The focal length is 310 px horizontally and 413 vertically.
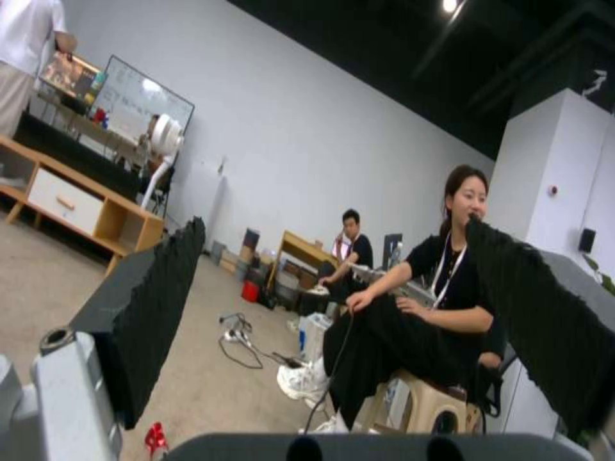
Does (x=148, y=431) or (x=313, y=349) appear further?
(x=313, y=349)

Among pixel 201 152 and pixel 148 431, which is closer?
pixel 148 431

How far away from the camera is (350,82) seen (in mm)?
5381

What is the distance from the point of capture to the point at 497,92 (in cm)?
497.2

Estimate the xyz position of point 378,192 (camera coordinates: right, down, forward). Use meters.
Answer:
(1.216, -0.503, 5.375)

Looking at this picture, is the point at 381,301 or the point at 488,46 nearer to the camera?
the point at 381,301

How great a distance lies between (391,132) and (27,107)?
188.54 inches

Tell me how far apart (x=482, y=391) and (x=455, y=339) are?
1051 mm

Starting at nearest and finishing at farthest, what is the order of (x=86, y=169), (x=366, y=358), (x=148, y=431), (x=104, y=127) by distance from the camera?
(x=148, y=431)
(x=366, y=358)
(x=86, y=169)
(x=104, y=127)

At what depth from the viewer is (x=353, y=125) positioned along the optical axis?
211.24 inches

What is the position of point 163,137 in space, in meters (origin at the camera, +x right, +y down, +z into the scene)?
(-1.264, -0.620, 2.732)

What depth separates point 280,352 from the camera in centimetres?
255.0

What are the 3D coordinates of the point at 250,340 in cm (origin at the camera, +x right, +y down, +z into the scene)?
(-44.5, 64.6, 244.4)

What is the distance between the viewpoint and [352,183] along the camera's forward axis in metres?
5.341

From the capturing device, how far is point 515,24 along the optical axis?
421.4 cm

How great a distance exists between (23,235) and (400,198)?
4.859m

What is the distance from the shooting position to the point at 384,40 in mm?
5416

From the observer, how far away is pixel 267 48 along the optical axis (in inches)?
207.87

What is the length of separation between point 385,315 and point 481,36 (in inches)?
190.80

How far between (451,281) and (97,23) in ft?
19.936

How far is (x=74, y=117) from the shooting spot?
3.349 meters

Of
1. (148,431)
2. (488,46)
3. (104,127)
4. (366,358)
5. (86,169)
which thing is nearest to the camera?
(148,431)

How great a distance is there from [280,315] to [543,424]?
2.790 meters
